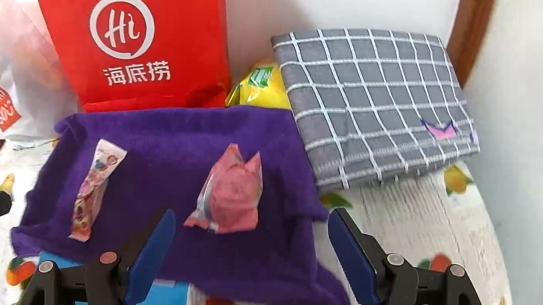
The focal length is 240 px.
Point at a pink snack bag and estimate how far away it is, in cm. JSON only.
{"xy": [226, 208], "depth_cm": 19.2}
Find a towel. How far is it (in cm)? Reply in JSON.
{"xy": [269, 265], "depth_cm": 18.5}
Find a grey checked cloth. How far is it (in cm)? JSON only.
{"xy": [379, 103], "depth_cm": 28.8}
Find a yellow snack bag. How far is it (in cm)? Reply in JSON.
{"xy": [263, 87], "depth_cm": 30.2}
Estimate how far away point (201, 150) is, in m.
0.29
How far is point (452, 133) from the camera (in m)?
0.27
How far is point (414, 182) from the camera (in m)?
0.26
